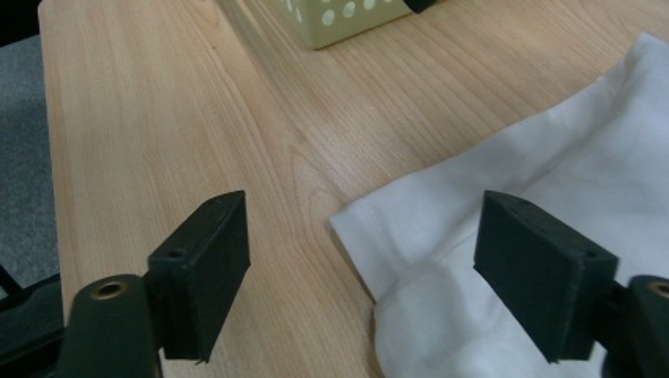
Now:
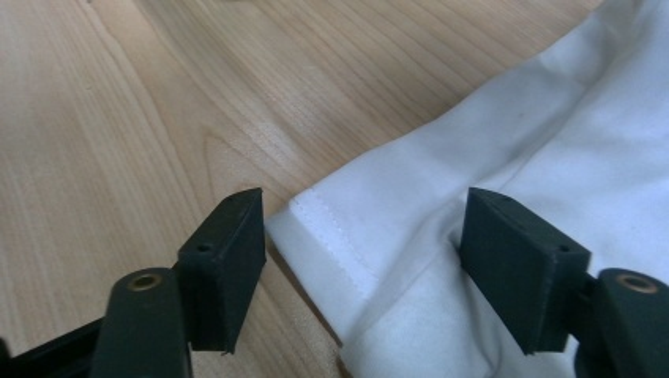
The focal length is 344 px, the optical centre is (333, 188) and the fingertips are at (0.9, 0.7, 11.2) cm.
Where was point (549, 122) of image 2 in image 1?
[546, 163]
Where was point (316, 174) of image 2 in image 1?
[368, 187]
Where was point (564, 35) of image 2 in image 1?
[573, 94]
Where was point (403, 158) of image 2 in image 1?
[433, 181]
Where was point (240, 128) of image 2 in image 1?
[316, 149]
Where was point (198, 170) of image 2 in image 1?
[286, 177]
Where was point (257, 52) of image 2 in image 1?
[332, 93]
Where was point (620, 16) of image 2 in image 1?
[620, 80]
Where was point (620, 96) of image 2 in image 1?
[598, 150]
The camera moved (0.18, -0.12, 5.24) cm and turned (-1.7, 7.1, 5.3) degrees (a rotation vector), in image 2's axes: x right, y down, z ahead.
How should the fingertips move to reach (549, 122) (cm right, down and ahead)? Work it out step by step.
In image 1: (546, 163)
Lens distortion: small
Corrected for the turn = (546, 163) rotated by (1.7, -7.1, -5.3) degrees = (488, 138)
Disparity in x = 488 − 549 = -61 px
Pixels from centre = 488 − 333 = 155 px
Depth = (focal length × move right − pixels from centre × move ahead) ÷ disparity = (344 × 0.18 − 155 × 5.24) ÷ (-61) = (61.92 − 812.2) ÷ (-61) = -750.28 ÷ (-61) = 12.3 cm
Right of the camera = (x − centre x) × depth ÷ focal length = (549 − 333) × 12.3 ÷ 344 = 7.7 cm
Down from the camera = (y − centre y) × depth ÷ focal length = (122 − 188) × 12.3 ÷ 344 = -2.4 cm
From the fingertips = (right, down, depth) − fingertips = (7.7, -2.4, 12.3) − (0.9, 0.7, 11.2) = (6.8, -3.1, 1.1) cm
Is that point where the fingertips would close? no
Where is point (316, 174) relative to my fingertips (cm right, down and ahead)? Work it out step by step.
In image 1: (368, 187)
Lens distortion: small
Corrected for the turn = (368, 187) rotated by (1.7, -7.1, -5.3) degrees = (325, 176)
Disparity in x = 325 − 316 = 9 px, too small to triangulate
Depth by eye ≈ 12.4 cm
Right of the camera = (x − centre x) × depth ÷ focal length = (316 − 333) × 12.4 ÷ 344 = -0.6 cm
Down from the camera = (y − centre y) × depth ÷ focal length = (174 − 188) × 12.4 ÷ 344 = -0.5 cm
From the fingertips = (right, down, depth) − fingertips = (-0.6, -0.5, 12.4) − (0.9, 0.7, 11.2) = (-1.5, -1.2, 1.2) cm
Is that point where the fingertips would close? maybe
